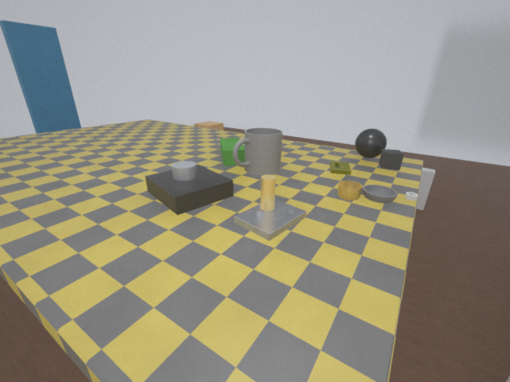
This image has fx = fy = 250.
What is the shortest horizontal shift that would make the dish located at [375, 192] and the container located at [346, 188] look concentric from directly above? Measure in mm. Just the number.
50
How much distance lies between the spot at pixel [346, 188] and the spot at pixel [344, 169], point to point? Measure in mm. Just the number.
140
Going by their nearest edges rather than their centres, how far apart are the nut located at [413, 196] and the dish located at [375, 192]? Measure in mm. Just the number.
18
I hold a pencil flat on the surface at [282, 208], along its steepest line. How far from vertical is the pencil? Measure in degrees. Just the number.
90
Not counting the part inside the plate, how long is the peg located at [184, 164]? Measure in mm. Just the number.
21
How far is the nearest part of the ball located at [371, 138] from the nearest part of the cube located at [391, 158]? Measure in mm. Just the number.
18
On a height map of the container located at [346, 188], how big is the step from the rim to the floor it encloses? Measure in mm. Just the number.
19
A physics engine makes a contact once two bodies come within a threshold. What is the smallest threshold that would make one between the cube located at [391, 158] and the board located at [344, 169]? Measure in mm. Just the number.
73
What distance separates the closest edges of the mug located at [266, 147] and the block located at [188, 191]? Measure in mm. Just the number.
59
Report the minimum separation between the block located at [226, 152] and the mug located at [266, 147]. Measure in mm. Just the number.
8
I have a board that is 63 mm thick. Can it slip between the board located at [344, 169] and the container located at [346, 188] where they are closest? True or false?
True.
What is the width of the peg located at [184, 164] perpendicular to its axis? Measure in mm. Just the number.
39
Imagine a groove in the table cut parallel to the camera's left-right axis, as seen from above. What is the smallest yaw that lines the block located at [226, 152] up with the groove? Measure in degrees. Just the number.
80
